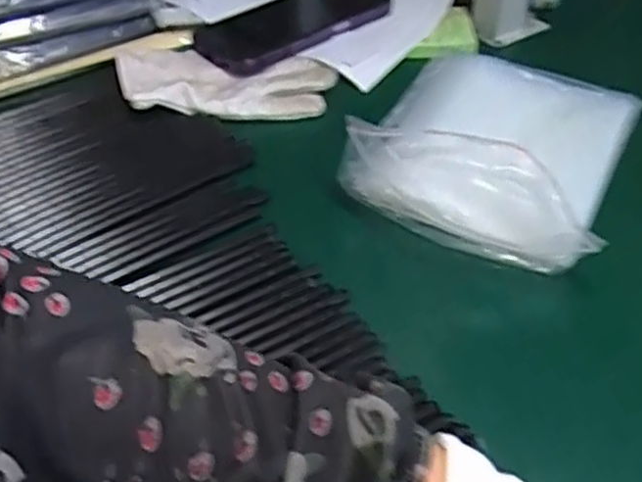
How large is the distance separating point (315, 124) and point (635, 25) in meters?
0.51

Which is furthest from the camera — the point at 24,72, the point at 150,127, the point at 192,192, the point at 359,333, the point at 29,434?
the point at 24,72

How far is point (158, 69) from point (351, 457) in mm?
388

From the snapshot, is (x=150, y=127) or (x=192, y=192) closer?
(x=192, y=192)

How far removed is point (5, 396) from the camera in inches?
7.35

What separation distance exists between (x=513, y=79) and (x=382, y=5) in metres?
0.17

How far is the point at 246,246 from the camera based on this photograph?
399 millimetres

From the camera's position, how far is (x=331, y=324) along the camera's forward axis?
0.35 metres

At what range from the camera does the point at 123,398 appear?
194 mm

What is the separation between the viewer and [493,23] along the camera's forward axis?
575 millimetres

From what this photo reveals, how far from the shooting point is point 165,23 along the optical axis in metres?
0.60

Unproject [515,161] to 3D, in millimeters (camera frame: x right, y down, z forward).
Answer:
(111, -46, 398)

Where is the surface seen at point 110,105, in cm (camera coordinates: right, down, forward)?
(-15.6, -10.0, 49.8)

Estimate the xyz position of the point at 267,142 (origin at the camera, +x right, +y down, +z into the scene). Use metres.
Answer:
(-0.037, -0.068, 0.472)

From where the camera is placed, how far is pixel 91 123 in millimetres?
488

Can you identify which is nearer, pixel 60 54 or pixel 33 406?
pixel 33 406

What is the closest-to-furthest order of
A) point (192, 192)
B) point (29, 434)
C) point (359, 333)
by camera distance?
1. point (29, 434)
2. point (359, 333)
3. point (192, 192)

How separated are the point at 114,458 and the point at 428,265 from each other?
0.24 m

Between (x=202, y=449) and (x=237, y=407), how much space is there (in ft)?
0.05

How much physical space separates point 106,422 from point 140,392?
0.01 metres

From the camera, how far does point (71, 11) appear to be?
0.56 m

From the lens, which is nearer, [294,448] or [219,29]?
[294,448]

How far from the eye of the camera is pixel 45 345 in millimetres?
192
